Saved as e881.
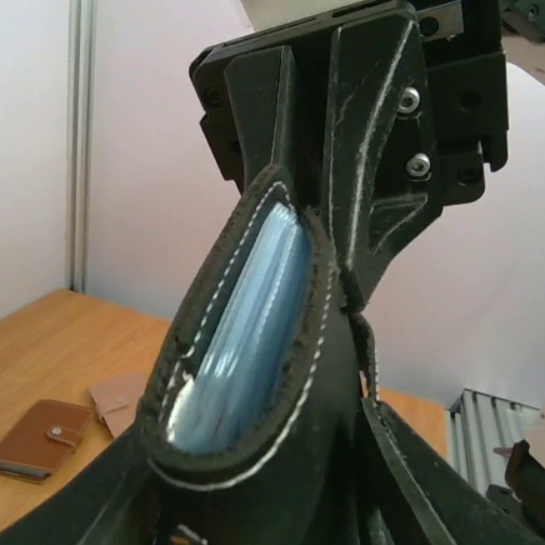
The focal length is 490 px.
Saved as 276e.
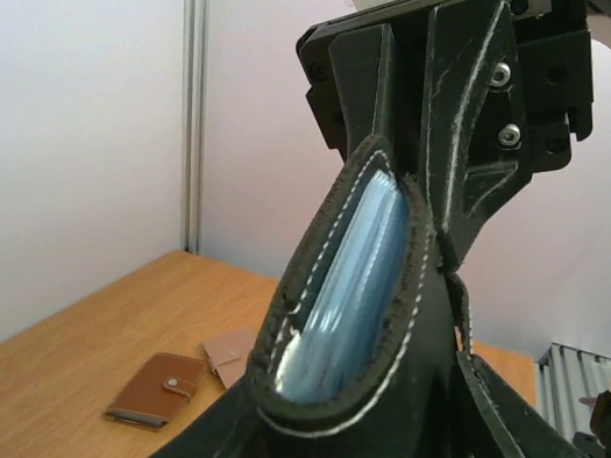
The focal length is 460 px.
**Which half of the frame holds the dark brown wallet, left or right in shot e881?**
left

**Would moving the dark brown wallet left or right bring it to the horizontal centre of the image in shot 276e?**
right

